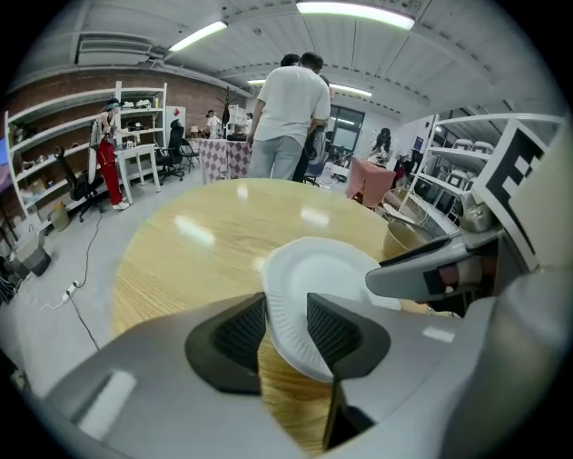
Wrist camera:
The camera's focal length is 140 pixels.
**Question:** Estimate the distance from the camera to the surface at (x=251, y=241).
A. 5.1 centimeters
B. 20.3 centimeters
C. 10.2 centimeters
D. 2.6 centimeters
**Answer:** B.

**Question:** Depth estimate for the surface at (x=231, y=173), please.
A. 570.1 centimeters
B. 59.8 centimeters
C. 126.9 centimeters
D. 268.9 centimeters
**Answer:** C.

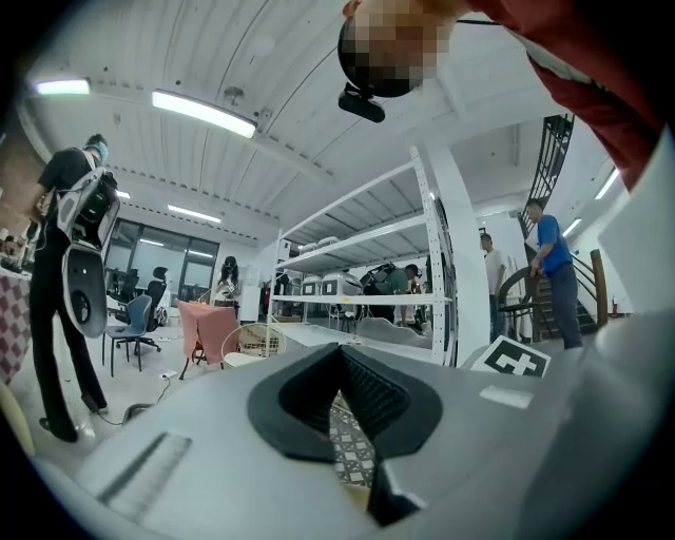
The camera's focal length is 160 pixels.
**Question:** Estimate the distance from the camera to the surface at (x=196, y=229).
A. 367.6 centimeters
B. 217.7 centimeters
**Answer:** A.

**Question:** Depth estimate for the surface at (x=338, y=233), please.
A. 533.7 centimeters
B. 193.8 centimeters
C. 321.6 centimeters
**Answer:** B.

